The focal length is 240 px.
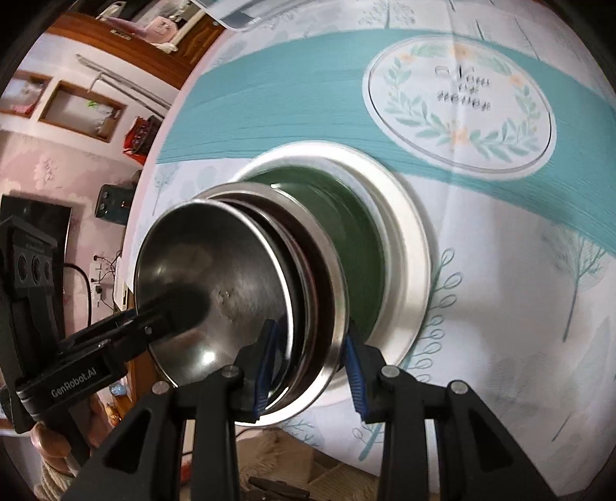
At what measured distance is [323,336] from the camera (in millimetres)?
106

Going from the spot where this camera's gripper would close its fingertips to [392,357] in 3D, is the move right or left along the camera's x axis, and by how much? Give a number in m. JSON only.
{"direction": "right", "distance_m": 0.054}

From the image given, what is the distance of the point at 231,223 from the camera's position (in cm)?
12.1

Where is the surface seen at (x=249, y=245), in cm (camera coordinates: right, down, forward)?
(-3.2, -1.1, 12.4)

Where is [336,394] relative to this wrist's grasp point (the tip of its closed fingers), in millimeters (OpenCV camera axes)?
(20, 63, 32)

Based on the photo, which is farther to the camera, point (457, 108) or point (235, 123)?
point (235, 123)

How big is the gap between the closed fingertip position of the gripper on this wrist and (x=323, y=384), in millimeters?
33

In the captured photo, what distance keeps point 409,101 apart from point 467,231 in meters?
0.130

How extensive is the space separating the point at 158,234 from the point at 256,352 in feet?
0.321

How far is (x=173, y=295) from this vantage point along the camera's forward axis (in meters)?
0.135

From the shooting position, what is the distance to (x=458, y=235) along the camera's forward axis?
0.143 m

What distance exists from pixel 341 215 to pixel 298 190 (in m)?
0.040

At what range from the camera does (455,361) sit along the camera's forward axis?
13.6 centimetres

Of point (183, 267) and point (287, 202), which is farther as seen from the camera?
point (183, 267)

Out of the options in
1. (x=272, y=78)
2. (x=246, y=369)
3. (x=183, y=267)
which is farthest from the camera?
(x=272, y=78)

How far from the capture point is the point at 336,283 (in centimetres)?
10.7

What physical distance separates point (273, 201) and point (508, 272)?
165 millimetres

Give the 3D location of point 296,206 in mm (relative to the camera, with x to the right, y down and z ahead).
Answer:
(-6, -30, 116)

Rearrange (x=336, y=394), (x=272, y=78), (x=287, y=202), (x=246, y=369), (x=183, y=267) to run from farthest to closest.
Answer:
(x=272, y=78)
(x=336, y=394)
(x=183, y=267)
(x=287, y=202)
(x=246, y=369)

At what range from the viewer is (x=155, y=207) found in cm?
33.8

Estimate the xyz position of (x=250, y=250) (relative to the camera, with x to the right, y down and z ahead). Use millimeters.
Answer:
(-32, -8, 126)

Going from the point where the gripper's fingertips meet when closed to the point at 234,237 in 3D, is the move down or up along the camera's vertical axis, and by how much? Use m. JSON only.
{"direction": "up", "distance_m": 0.052}

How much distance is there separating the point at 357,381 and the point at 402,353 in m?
0.078

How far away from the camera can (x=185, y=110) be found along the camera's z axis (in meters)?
0.347

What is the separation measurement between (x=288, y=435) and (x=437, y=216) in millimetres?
239

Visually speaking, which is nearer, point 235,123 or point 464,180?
point 464,180

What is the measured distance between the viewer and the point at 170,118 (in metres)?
0.377
